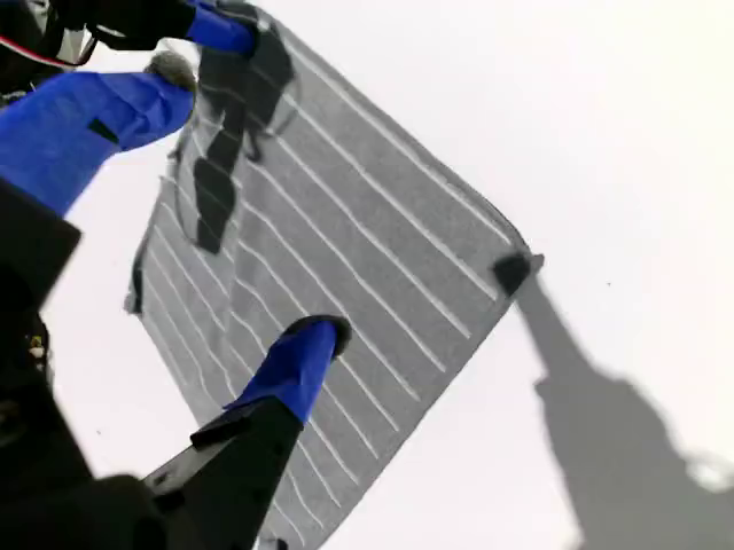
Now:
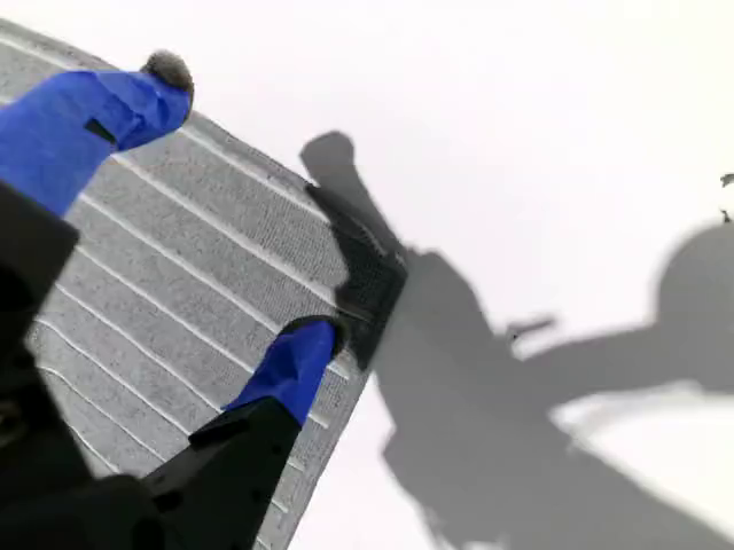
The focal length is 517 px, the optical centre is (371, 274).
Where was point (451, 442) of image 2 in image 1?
[566, 417]
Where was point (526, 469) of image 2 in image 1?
[628, 455]
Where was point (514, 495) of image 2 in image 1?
[610, 476]
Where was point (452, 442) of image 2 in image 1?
[567, 417]
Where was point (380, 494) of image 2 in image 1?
[491, 448]
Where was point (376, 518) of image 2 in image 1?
[482, 468]
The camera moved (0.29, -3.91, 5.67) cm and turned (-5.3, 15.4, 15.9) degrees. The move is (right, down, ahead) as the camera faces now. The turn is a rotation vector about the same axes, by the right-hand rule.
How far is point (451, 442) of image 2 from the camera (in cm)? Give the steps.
Same point in image 1: (566, 417)
Lens distortion: small
Without the rotation = (566, 417) rotated by (5.3, -15.4, -15.9) degrees = (440, 324)
Parallax in y = 324 - 442 = -118 px
Pixels from centre = 324 - 274 = 50 px
Depth = (focal length · move down - pixels from centre · move ahead) / parallax = (517 · (-3.91) - 50 · 5.67) / (-118) = (-2021.47 - 283.5) / (-118) = -2304.97 / (-118) = 19.5 cm
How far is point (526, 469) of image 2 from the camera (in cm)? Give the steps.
Same point in image 1: (628, 455)
Lens distortion: small
Without the rotation = (628, 455) rotated by (5.3, -15.4, -15.9) degrees = (498, 339)
Parallax in y = 339 - 469 = -130 px
Pixels from centre = 339 - 274 = 65 px
Depth = (focal length · move down - pixels from centre · move ahead) / parallax = (517 · (-3.91) - 65 · 5.67) / (-130) = (-2021.47 - 368.55) / (-130) = -2390.02 / (-130) = 18.4 cm
